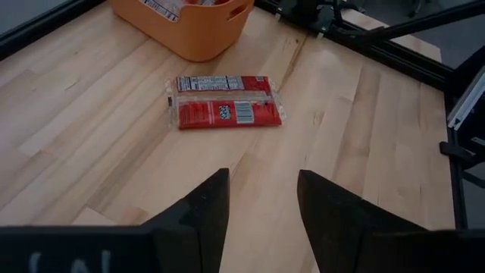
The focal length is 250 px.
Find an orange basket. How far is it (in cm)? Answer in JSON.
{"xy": [198, 36], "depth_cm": 38.6}
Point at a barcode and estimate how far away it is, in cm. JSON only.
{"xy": [245, 114], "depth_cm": 38.6}
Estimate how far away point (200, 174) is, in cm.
33.5
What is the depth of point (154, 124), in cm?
36.0
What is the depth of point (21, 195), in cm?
27.8
